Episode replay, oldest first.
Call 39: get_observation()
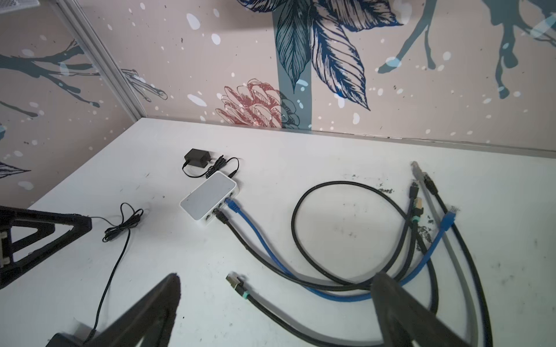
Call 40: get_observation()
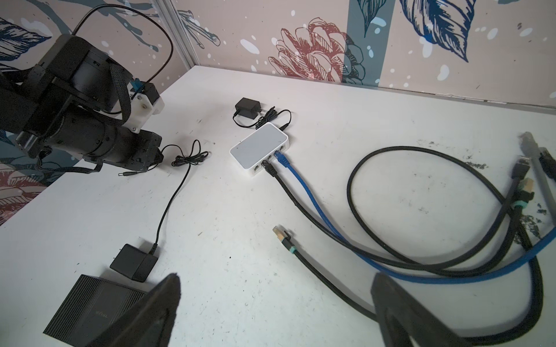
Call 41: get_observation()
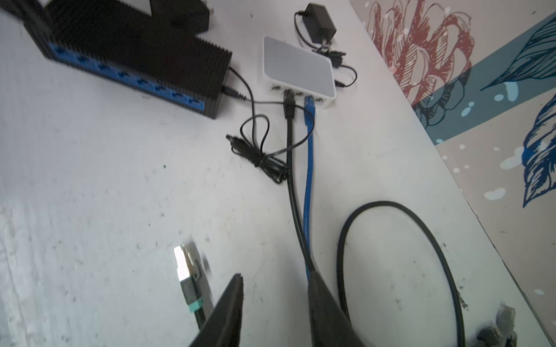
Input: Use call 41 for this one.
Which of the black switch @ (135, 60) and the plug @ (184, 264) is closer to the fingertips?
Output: The plug
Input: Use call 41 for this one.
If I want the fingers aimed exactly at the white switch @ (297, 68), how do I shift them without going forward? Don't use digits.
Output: Three centimetres to the right, eight centimetres up
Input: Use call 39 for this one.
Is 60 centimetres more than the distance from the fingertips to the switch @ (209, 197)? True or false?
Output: True
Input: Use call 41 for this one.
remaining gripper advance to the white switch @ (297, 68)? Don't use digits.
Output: Twenty-one centimetres
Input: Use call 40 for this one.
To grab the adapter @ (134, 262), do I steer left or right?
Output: Left
